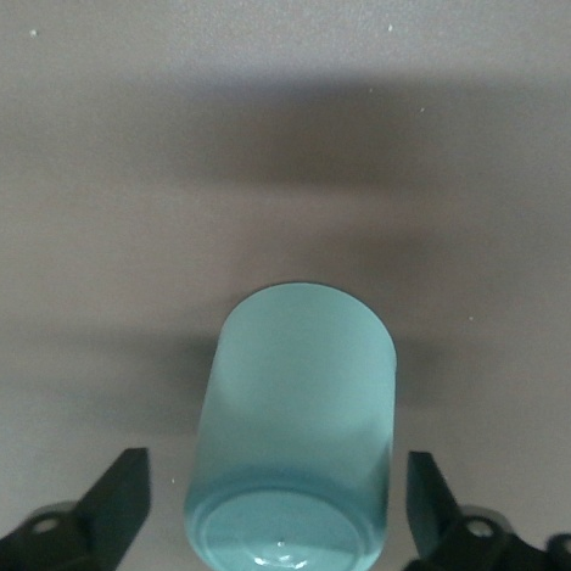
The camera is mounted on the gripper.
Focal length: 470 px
Please report the distance between the lens and the cup located at <300, 390>. (in inches) Digits only.
5.4
how far is the cup located at <300, 390> off the gripper centerline, left or right in inches? Digits only. Positive means right.
0.3
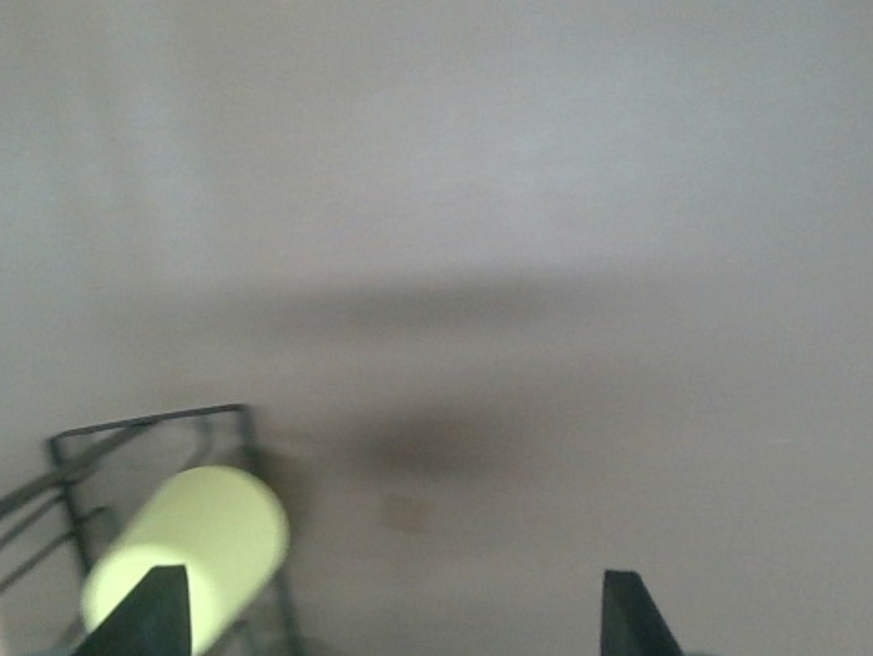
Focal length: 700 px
Please report the distance between the lens and the yellow cup located at <187, 546>. (in inches) Digits only.
12.6
how far is the yellow cup located at <187, 546> off the gripper centerline, left or right in inches? Digits only. Count right as positive.
-4.3
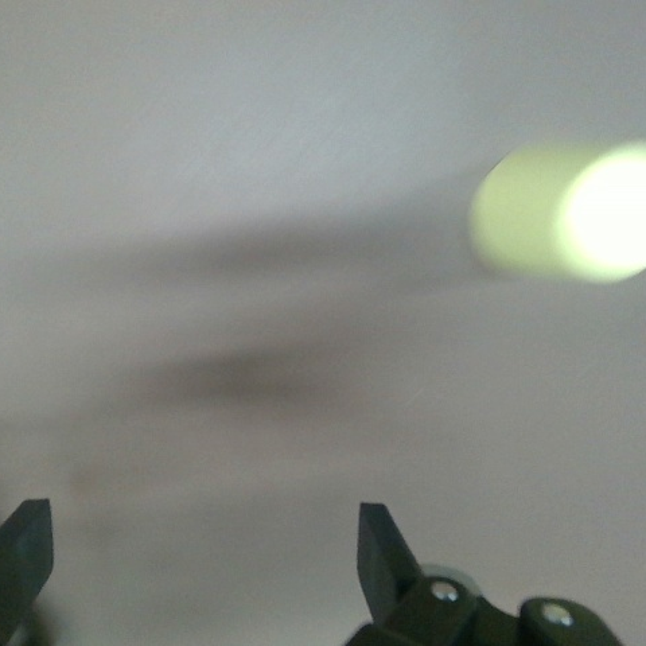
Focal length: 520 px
Please report the distance between the lens and the cup located at <571, 211>. (in inches) Digits only.
9.2
how far is the cup located at <571, 211> off the gripper centerline, left or right in inches? Digits only. Count right as positive.
6.3
